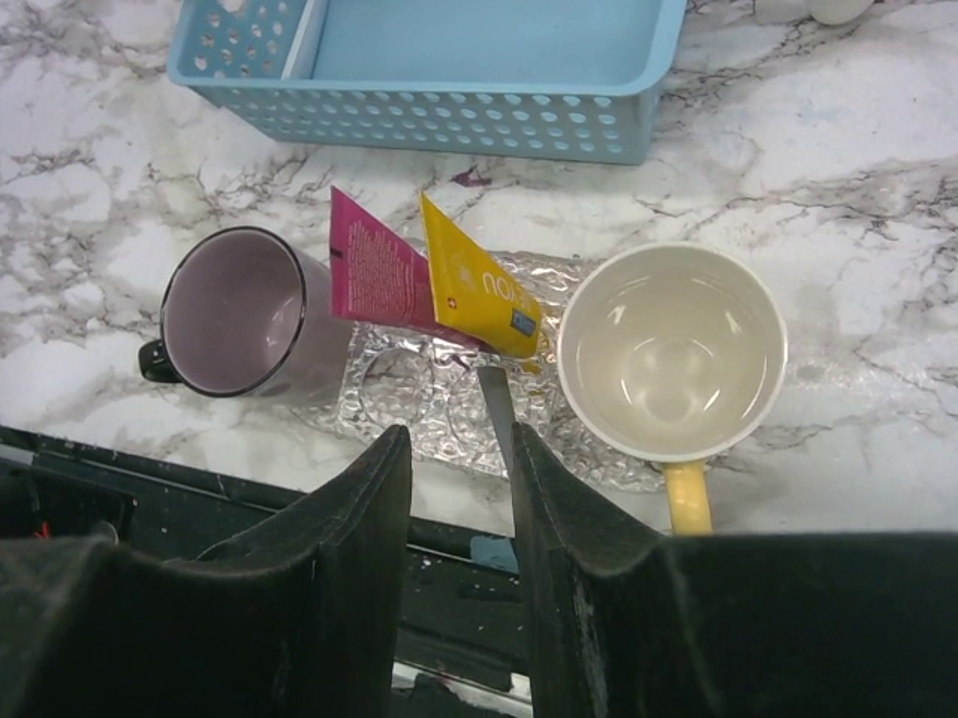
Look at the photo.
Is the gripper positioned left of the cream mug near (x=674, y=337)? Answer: yes
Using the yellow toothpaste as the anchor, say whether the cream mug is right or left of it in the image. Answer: right
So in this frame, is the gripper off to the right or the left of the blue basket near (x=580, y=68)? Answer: left
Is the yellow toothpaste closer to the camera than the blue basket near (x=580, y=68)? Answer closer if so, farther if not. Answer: closer
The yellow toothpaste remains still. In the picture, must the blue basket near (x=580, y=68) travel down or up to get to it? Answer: down
